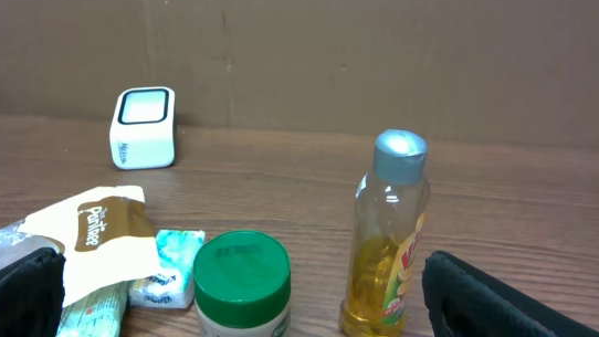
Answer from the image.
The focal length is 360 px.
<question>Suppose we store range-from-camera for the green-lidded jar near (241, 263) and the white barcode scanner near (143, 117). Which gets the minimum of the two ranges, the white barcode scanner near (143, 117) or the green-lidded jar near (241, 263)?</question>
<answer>the green-lidded jar</answer>
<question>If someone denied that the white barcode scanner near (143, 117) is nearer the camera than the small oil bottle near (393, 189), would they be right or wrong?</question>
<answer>right</answer>
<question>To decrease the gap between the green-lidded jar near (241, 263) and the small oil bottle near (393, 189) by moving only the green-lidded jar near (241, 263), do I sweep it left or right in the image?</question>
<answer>right</answer>
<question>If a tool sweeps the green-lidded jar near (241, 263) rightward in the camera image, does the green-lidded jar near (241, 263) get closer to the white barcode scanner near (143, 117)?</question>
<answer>no</answer>
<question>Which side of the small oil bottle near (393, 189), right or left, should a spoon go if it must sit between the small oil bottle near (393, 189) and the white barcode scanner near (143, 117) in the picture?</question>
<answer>left</answer>
